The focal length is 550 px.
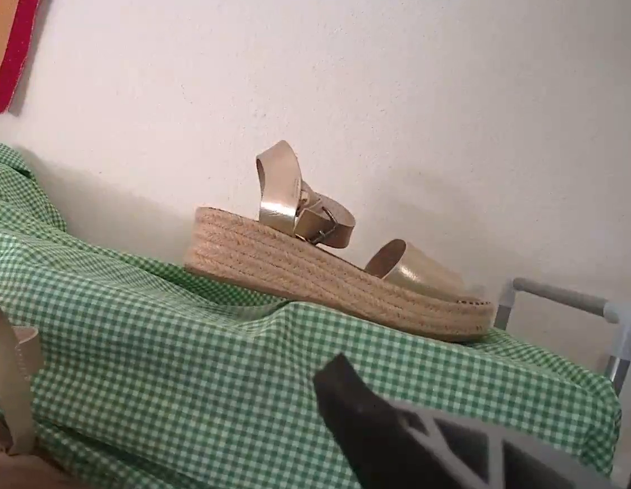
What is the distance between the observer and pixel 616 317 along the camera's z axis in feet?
1.237

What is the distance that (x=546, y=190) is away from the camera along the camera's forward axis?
0.665m

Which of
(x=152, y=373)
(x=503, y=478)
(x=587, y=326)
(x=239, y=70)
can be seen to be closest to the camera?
(x=503, y=478)

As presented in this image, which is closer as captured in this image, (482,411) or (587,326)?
(482,411)

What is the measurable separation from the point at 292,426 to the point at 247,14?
0.548 m

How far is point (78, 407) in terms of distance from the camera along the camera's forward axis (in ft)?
1.048

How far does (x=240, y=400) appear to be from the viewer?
31.7cm

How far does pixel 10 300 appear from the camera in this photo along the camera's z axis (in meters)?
0.326

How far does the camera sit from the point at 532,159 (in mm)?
666

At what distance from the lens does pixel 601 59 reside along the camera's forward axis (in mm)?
663

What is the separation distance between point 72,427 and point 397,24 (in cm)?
57.8

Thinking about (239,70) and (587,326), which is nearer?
(587,326)

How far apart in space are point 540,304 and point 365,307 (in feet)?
0.913

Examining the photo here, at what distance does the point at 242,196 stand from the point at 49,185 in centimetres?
27.7

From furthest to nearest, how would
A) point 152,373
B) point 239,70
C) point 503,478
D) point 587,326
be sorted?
1. point 239,70
2. point 587,326
3. point 152,373
4. point 503,478

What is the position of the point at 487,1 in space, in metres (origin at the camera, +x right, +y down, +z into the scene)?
(0.208, -0.283, 0.672)

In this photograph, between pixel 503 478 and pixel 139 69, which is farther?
pixel 139 69

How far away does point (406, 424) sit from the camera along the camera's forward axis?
0.091 meters

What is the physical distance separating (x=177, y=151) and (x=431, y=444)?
65.2cm

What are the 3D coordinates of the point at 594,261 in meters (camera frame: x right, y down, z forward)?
(0.313, 0.018, 0.661)

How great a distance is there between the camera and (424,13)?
67.6cm

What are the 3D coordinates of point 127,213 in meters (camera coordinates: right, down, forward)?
(-0.239, -0.043, 0.694)
